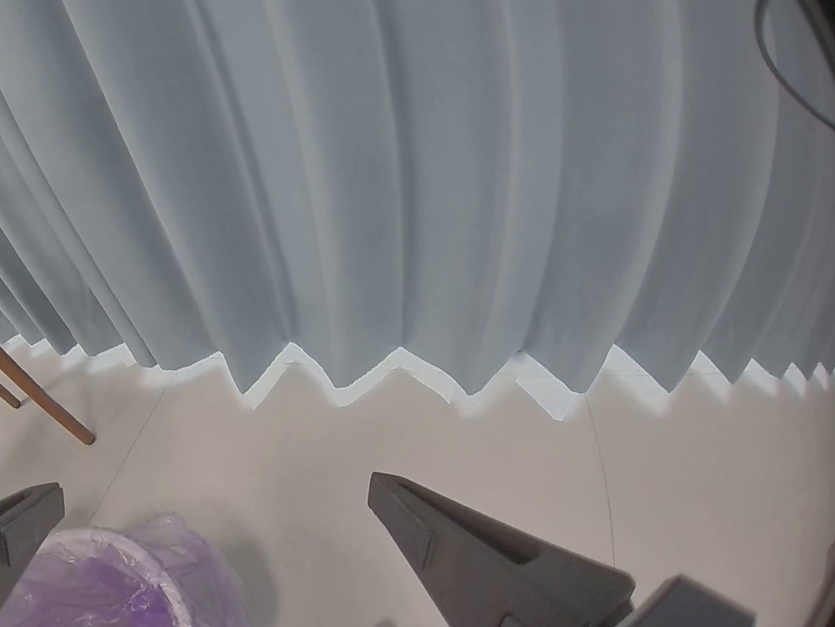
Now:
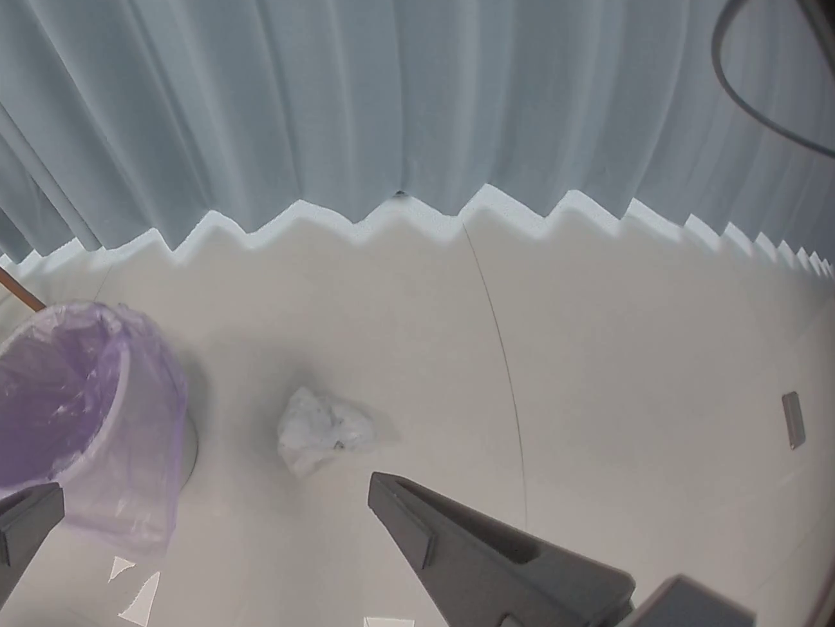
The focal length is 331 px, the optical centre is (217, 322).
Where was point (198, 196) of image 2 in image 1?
[278, 325]
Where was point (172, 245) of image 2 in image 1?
[242, 385]
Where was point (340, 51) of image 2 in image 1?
[511, 198]
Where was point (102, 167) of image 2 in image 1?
[168, 281]
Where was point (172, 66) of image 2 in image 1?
[273, 178]
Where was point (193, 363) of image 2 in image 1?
[255, 557]
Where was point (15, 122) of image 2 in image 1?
[67, 217]
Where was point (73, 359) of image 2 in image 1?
[110, 580]
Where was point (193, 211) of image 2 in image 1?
[270, 342]
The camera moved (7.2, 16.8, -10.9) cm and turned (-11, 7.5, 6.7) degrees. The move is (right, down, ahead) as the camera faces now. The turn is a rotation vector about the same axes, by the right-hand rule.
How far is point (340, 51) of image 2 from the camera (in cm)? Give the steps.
Match in image 1: (511, 198)
Lens distortion: too large to triangulate
Estimated depth: about 36.3 cm
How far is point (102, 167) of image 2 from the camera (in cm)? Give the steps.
Match in image 1: (168, 281)
Lens distortion: too large to triangulate
Estimated depth: about 66.5 cm
